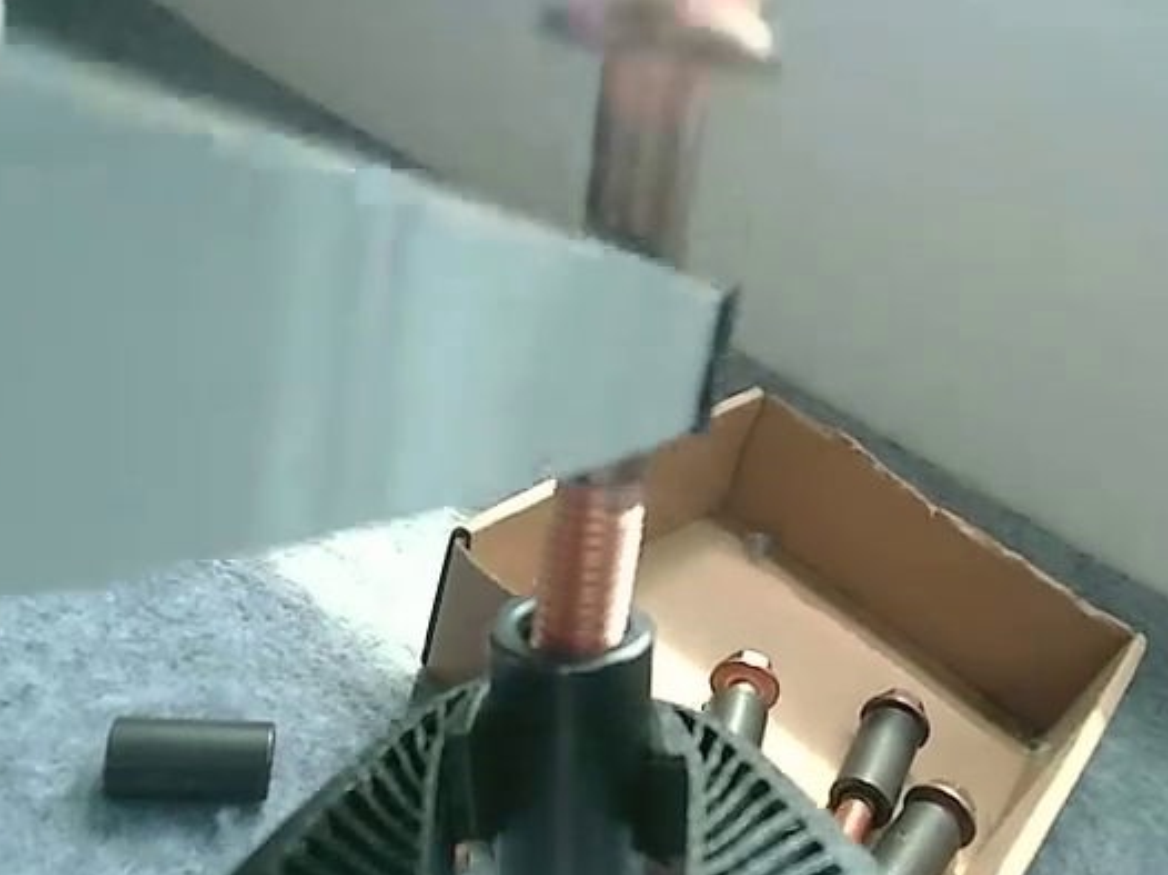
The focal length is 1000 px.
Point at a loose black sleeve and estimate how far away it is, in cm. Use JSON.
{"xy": [187, 758], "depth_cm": 22.4}
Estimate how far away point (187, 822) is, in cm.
22.7
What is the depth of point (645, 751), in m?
0.112
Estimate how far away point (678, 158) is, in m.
0.097
